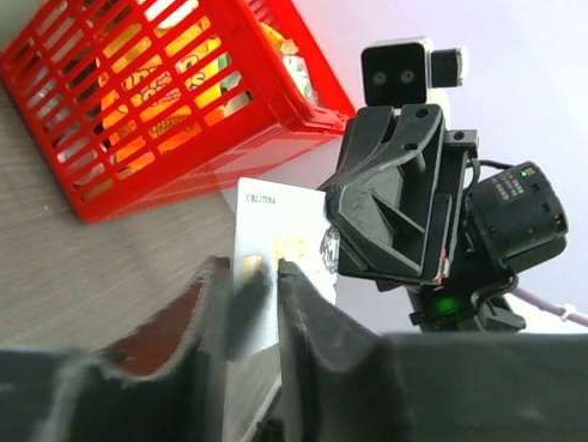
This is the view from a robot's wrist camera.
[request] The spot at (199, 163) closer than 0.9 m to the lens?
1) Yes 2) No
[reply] 1)
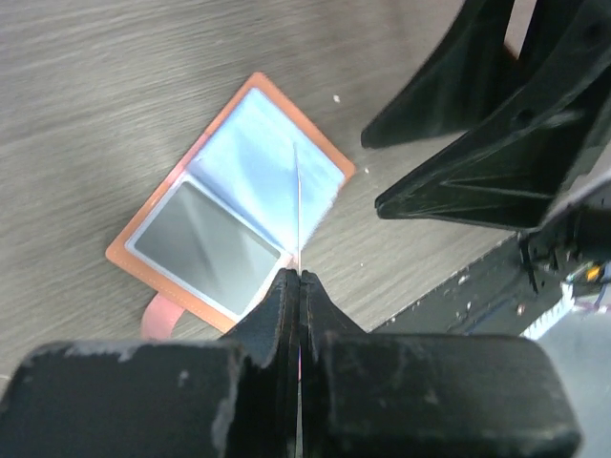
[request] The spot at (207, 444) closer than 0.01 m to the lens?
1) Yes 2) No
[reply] 2)
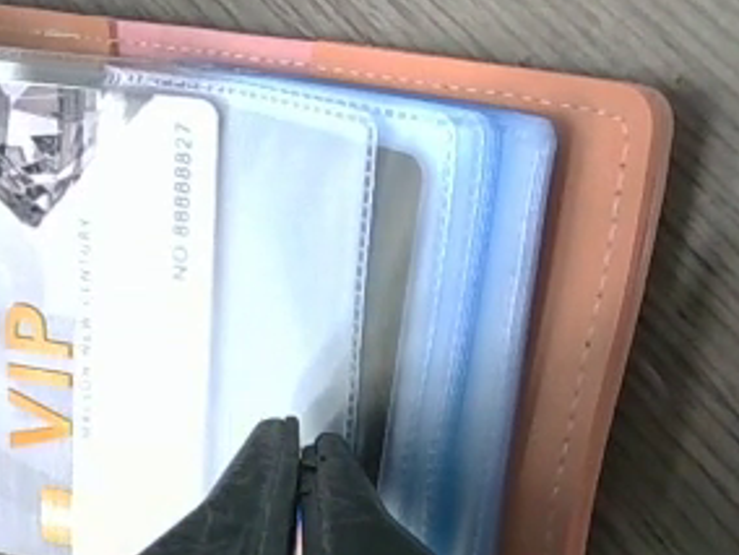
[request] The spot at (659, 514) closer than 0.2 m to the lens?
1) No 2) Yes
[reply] 2)
